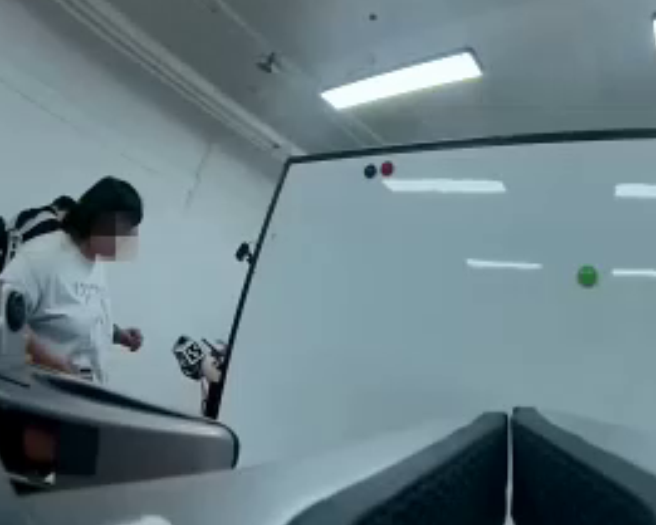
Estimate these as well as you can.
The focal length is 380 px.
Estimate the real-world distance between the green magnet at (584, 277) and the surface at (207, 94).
298.9 centimetres
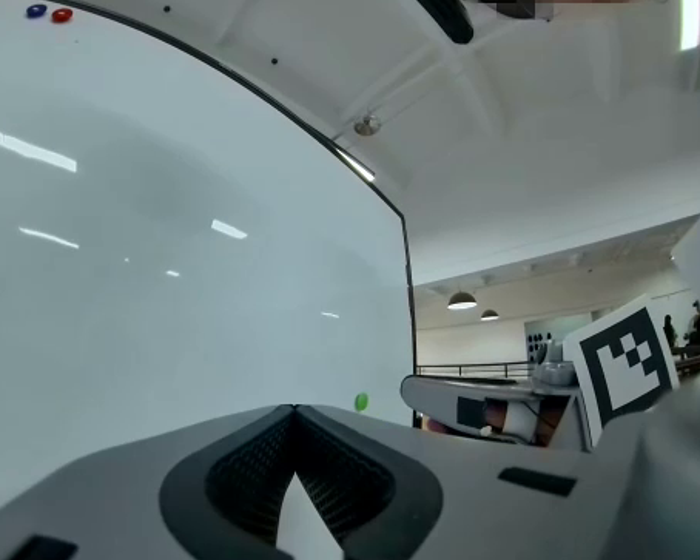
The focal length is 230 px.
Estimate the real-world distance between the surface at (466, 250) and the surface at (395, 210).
220.7 centimetres
